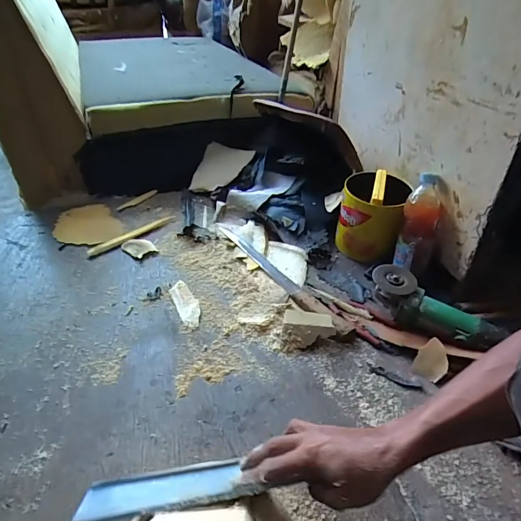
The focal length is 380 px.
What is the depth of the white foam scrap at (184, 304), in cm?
77.8
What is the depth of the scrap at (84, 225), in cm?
98.5
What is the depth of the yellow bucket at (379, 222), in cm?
89.5
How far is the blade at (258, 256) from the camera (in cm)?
90.0
